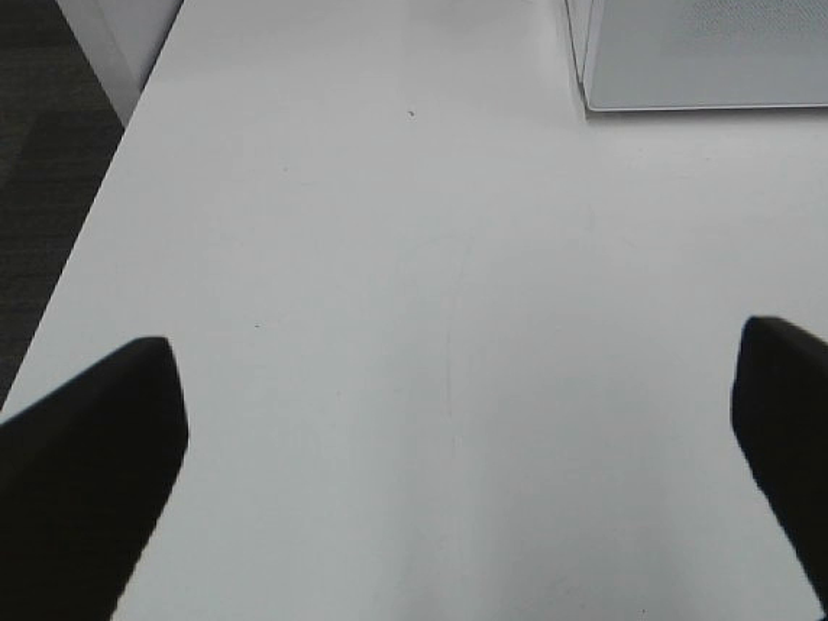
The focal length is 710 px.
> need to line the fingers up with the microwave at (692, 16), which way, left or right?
right
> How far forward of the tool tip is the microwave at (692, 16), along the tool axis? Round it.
about 0.37 m
